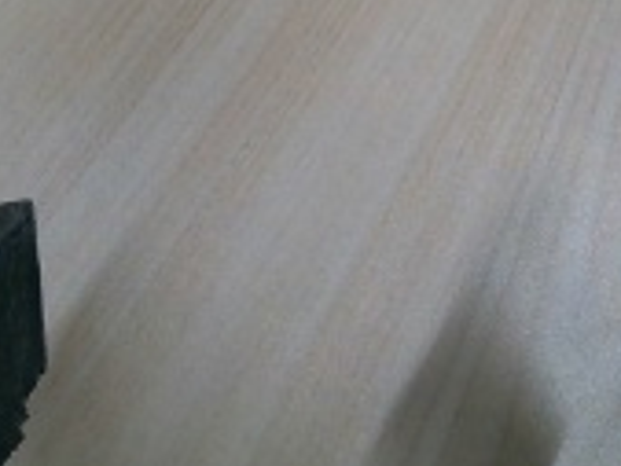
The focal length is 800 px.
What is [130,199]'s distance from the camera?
0.119m

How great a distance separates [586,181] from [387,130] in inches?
1.33

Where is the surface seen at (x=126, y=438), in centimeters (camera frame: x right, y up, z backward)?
(-2.5, -2.8, -10.9)

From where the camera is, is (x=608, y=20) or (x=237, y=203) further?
(x=608, y=20)

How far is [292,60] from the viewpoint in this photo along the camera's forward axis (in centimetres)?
13.1

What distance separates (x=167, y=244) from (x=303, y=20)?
0.045 meters

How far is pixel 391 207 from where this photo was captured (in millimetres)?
125

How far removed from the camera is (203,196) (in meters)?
0.121

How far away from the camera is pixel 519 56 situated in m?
0.138

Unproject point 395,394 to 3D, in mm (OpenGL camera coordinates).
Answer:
(12, -23, -116)

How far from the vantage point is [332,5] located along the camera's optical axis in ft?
0.445

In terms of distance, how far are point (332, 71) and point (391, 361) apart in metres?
0.048

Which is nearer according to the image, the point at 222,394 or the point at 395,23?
the point at 222,394

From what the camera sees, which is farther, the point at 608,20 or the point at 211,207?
the point at 608,20

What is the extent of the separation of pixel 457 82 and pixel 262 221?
0.042 m

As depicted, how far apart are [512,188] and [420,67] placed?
2.5 centimetres

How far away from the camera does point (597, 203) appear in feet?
0.431

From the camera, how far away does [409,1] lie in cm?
13.8

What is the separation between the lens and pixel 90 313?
0.371ft

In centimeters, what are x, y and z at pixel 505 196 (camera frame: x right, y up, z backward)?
(3.1, 0.6, -12.9)
